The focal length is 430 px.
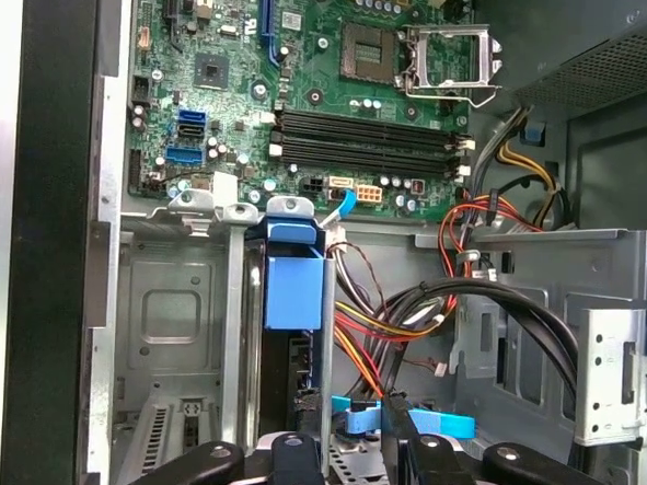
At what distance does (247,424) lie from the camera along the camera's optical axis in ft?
0.53

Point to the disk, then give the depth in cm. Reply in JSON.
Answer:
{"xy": [296, 293], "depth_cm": 16.0}

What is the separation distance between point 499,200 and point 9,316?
293 millimetres

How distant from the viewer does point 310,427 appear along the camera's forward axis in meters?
0.17

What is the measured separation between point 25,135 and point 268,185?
180 mm

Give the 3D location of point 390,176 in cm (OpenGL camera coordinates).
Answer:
(5.0, 4.9, -32.3)

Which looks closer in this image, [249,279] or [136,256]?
[249,279]

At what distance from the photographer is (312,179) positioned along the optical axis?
302 mm

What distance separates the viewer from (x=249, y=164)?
0.970ft

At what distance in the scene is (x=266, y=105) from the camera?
30.1cm

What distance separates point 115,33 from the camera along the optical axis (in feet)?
0.44

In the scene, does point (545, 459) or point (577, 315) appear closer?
point (545, 459)

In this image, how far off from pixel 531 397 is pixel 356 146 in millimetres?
217

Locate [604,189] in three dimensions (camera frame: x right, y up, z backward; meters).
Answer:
(0.226, 0.042, -0.345)

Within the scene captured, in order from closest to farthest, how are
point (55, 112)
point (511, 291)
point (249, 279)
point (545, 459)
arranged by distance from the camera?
point (545, 459), point (55, 112), point (249, 279), point (511, 291)

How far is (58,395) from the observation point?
123 mm

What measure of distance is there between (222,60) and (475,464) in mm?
279

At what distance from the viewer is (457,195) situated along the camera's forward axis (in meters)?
0.34
